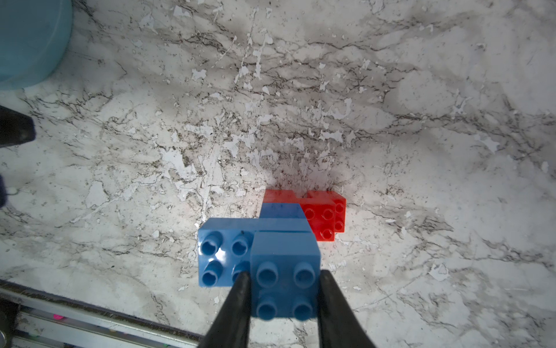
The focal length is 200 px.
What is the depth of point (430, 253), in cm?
23.5
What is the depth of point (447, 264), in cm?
23.8
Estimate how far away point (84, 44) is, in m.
0.20
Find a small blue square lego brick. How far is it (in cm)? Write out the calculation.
Location: (281, 210)
Edge pixels: (261, 210), (303, 211)
Size in pixels = sqrt((303 - 261)^2 + (211 - 210)^2) = 42 px
Real size: about 3.0 cm
Distance from the camera = focal length * real size / size in pixels = 200 * 3.0 / 42 = 14.3 cm
